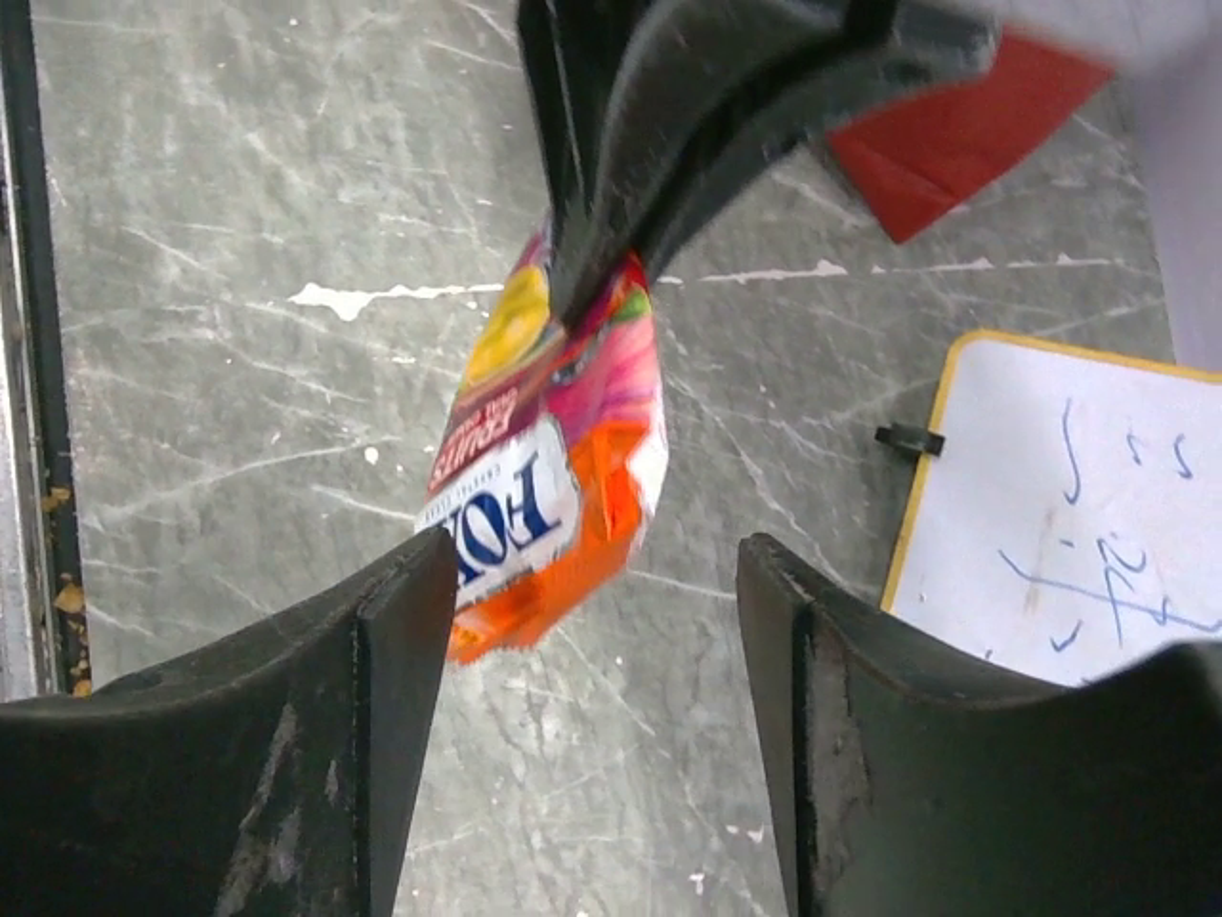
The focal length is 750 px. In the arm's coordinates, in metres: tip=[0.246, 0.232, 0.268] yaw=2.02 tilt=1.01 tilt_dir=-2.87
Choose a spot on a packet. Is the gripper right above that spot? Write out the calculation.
Packet: at (548, 467)
Where the gripper would land: (609, 537)
Error right in the image ≈ -0.009 m
Error up in the image ≈ 0.016 m
Image right, in the arm's axes = (cos(yaw), sin(yaw)) = (cos(2.02), sin(2.02)) = (-0.434, 0.901)
Image up, in the arm's axes = (-sin(yaw), cos(yaw)) = (-0.901, -0.434)
Move = error right × image right + error up × image up = -0.009 × (-0.434, 0.901) + 0.016 × (-0.901, -0.434) = (-0.011, -0.015) m
New position = tip + move = (0.246, 0.232) + (-0.011, -0.015) = (0.235, 0.217) m
Length of the move = √((-0.011)² + (-0.015)²) = 0.019 m
Lined up (within 0.02 m)? 0.019 < 0.02, so yes
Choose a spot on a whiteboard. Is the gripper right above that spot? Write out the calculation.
Whiteboard: at (1058, 549)
Where the gripper would land: (609, 537)
Error right in the image ≈ 0.311 m
Error up in the image ≈ -0.008 m
Image right, in the arm's axes = (cos(yaw), sin(yaw)) = (cos(2.02), sin(2.02)) = (-0.434, 0.901)
Image up, in the arm's axes = (-sin(yaw), cos(yaw)) = (-0.901, -0.434)
Move = error right × image right + error up × image up = 0.311 × (-0.434, 0.901) + (-0.008) × (-0.901, -0.434) = (-0.128, 0.284) m
New position = tip + move = (0.246, 0.232) + (-0.128, 0.284) = (0.118, 0.516) m
Length of the move = √((-0.128)² + 0.284²) = 0.312 m
Lined up (within 0.02 m)? 0.312 ≥ 0.02, so no
